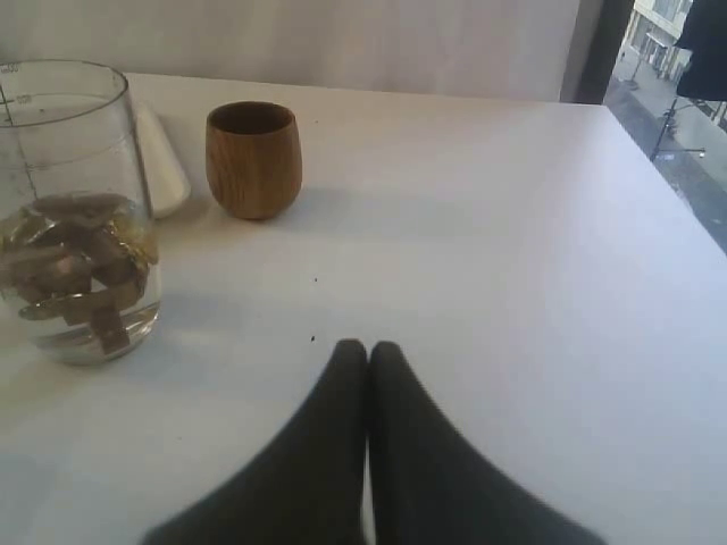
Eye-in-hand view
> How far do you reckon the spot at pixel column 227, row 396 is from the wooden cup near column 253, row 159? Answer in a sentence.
The estimated distance from the wooden cup near column 253, row 159 to the spot at pixel column 227, row 396 is 18.2 cm.
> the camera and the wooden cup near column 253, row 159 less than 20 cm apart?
No
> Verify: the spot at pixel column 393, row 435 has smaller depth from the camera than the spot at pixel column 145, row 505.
Yes
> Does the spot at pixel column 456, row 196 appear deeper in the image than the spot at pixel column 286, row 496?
Yes
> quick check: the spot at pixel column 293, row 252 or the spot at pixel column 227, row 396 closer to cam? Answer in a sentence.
Of the spot at pixel column 293, row 252 and the spot at pixel column 227, row 396, the camera is closer to the spot at pixel column 227, row 396.
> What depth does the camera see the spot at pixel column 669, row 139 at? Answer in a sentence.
The spot at pixel column 669, row 139 lies at roughly 238.7 cm from the camera.
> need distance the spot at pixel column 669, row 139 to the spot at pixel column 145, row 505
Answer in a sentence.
A straight line from the spot at pixel column 669, row 139 to the spot at pixel column 145, row 505 would be 260.8 cm long.
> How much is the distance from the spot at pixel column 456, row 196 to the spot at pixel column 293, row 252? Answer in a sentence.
In the real scene, the spot at pixel column 456, row 196 and the spot at pixel column 293, row 252 are separated by 16.8 cm, point to point.
